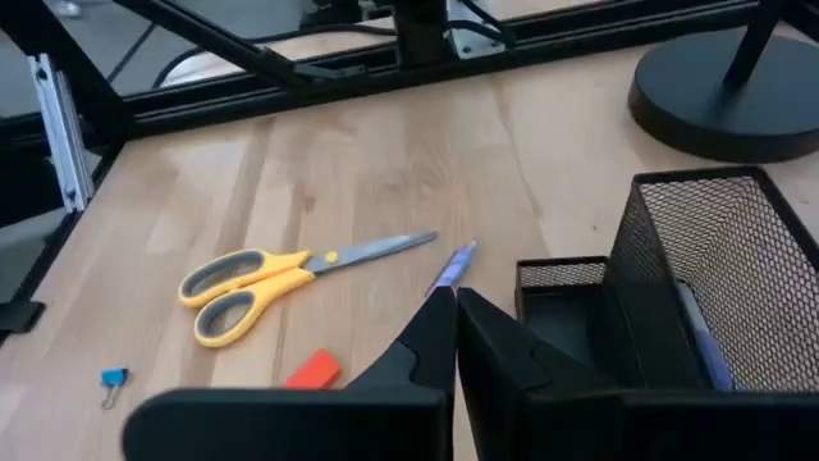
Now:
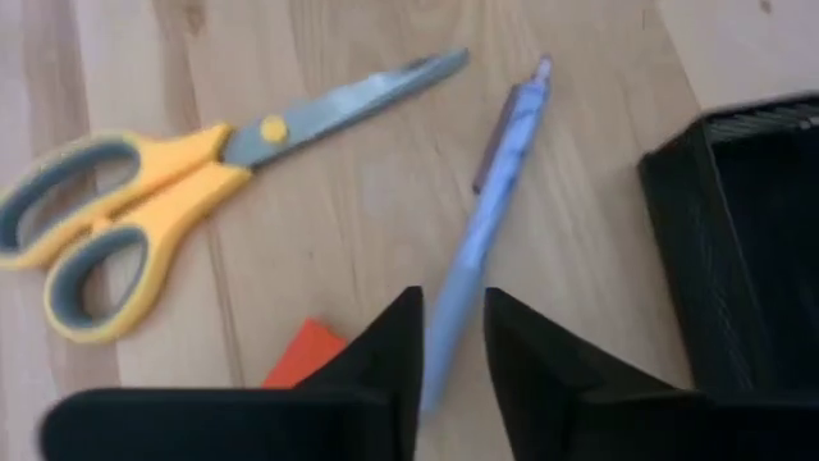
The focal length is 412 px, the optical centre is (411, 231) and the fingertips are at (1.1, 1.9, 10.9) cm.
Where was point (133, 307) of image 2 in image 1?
[236, 332]
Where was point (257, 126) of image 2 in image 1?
[324, 254]
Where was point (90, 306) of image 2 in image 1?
[213, 329]
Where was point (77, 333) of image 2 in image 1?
[204, 339]
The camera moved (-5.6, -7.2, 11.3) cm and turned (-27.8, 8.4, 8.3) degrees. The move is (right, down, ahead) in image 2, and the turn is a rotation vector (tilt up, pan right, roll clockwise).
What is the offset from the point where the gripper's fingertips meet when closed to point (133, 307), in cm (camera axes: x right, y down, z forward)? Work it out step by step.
Same point in image 1: (236, 332)
Lens distortion: small
With the camera's turn undone = (236, 332) rotated by (27.8, -8.4, -8.3) degrees = (165, 159)
Shift in y = 159 − 307 = -148 px
Pixels from centre = 159 − 231 = -72 px
Depth = (focal length × move down − pixels from centre × move ahead) ÷ shift = (412 × (-7.2) − (-72) × 11.3) ÷ (-148) = (-2966.4 − (-813.6)) ÷ (-148) = -2152.8 ÷ (-148) = 14.5 cm
Right of the camera = (x − centre x) × depth ÷ focal length = (133 − 411) × 14.5 ÷ 412 = -9.8 cm
Down from the camera = (y − centre y) × depth ÷ focal length = (307 − 231) × 14.5 ÷ 412 = 2.7 cm
From the fingertips = (right, down, depth) − fingertips = (-9.8, 2.7, 14.5) − (1.1, 1.9, 10.9) = (-10.9, 0.8, 3.6) cm
Between the fingers? no
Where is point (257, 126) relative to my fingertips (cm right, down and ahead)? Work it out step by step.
Same point in image 1: (324, 254)
Lens distortion: small
With the camera's turn undone = (324, 254) rotated by (27.8, -8.4, -8.3) degrees = (235, 59)
Shift in y = 59 − 126 = -67 px
Pixels from centre = 59 − 231 = -172 px
Depth = (focal length × move down − pixels from centre × move ahead) ÷ shift = (412 × (-7.2) − (-172) × 11.3) ÷ (-67) = (-2966.4 − (-1943.6)) ÷ (-67) = -1022.8 ÷ (-67) = 15.3 cm
Right of the camera = (x − centre x) × depth ÷ focal length = (257 − 411) × 15.3 ÷ 412 = -5.7 cm
Down from the camera = (y − centre y) × depth ÷ focal length = (126 − 231) × 15.3 ÷ 412 = -3.9 cm
From the fingertips = (right, down, depth) − fingertips = (-5.7, -3.9, 15.3) − (1.1, 1.9, 10.9) = (-6.8, -5.8, 4.4) cm
Between the fingers? no
